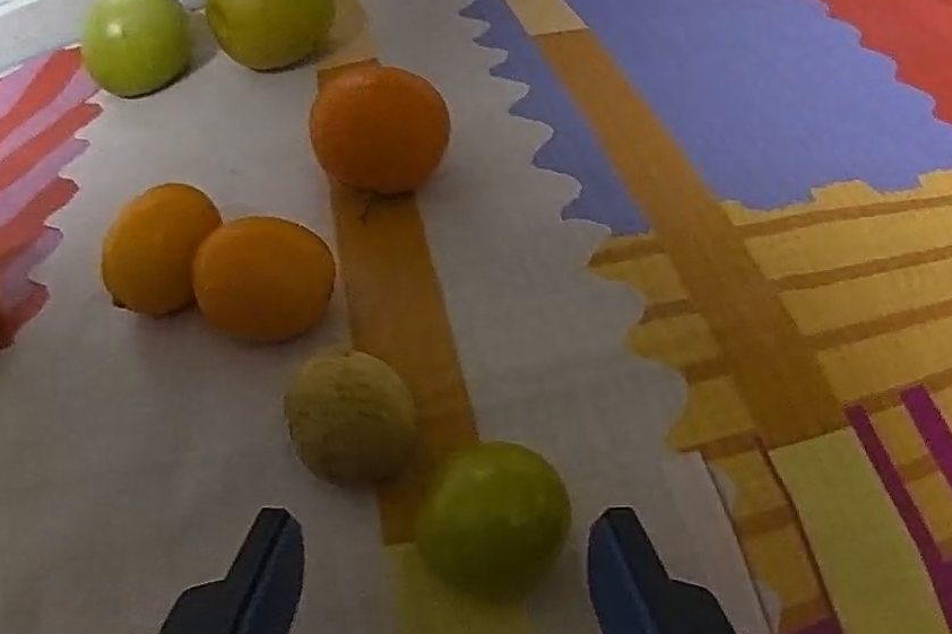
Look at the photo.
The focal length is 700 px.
- Counting the tan round fruit located at (349, 414) and the green citrus located at (493, 519), how many lie further right in the image than the green citrus located at (493, 519): none or one?
A: one B: none
- B
- Shove the tan round fruit located at (349, 414) away from the green citrus located at (493, 519): does it go right or left in this picture?
A: left B: right
- A
